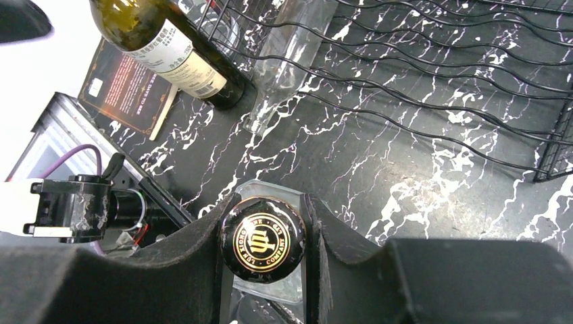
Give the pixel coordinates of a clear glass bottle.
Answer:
(290,40)

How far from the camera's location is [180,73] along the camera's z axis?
339 mm

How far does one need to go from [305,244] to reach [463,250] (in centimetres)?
7.6

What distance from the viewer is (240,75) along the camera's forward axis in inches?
17.08

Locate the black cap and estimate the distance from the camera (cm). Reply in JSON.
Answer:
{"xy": [263, 245], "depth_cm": 9.6}

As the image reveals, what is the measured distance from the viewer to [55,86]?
57.4 cm

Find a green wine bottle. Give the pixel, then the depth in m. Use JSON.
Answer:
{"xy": [169, 46], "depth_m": 0.301}

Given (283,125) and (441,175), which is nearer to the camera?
(441,175)

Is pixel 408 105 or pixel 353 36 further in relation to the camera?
pixel 353 36

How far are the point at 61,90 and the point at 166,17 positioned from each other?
44.5 cm

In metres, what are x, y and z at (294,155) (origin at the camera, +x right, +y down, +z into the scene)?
(0.011, -0.013, 0.406)

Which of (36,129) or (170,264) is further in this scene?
(36,129)

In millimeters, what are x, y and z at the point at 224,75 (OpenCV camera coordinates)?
(-83, -120, 392)

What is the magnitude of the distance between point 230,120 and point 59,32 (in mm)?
371

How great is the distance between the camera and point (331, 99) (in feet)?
1.32

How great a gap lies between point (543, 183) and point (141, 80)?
23.04 inches

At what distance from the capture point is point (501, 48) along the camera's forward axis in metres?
0.32

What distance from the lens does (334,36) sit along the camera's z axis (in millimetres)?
416

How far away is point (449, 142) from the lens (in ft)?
1.14

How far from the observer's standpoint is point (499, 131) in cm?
33.2
